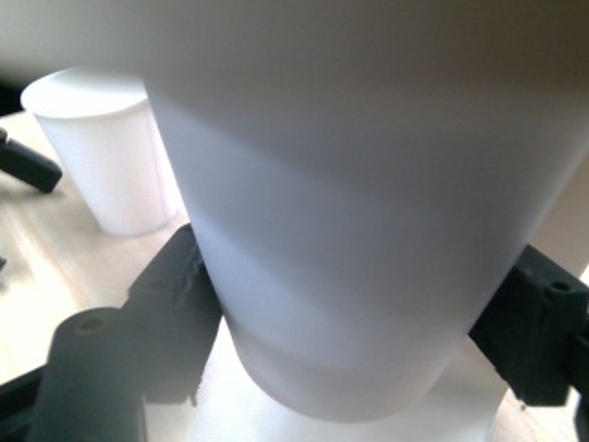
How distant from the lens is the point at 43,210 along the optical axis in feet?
0.958

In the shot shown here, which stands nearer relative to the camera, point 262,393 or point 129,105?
point 262,393

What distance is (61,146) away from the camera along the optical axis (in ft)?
0.721

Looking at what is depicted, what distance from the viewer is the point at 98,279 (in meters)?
0.242

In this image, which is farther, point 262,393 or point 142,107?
point 142,107

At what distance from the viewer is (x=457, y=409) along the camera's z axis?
162 millimetres

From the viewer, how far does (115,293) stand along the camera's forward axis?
23.3 centimetres

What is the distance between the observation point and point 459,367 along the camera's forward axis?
0.159m

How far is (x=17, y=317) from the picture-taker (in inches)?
8.57

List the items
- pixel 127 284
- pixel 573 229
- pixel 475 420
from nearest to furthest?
1. pixel 573 229
2. pixel 475 420
3. pixel 127 284

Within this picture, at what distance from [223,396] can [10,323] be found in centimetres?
12.7

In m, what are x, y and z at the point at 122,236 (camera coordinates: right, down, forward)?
(-0.114, 0.010, 0.268)

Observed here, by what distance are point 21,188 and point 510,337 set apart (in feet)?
1.149

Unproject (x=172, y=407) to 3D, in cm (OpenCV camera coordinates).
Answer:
(-5.5, 8.4, 18.0)

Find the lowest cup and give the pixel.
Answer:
(346, 304)

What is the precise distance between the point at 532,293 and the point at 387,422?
11.5 centimetres

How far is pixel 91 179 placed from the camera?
9.20 inches

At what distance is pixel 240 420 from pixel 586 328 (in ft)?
0.455
